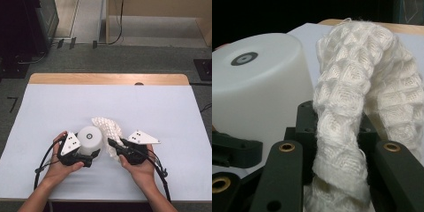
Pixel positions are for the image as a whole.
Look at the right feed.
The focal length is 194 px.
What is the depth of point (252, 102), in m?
0.117
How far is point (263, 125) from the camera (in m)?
0.128
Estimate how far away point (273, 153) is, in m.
0.068
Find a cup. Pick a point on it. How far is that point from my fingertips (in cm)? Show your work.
Where the fingertips would meet: pixel (327, 117), depth ≈ 11.2 cm
Cup: pixel (249, 85), depth ≈ 11.1 cm
Ahead = object depth − fingertip depth = 11.1 − 11.2 = -0.1 cm
Right of the fingertips ≈ -4.5 cm
Down from the fingertips ≈ -1.9 cm
Distance = √(ahead² + right² + down²) = √((-0.1)² + (-4.5)² + (-1.9)²) = 4.9 cm
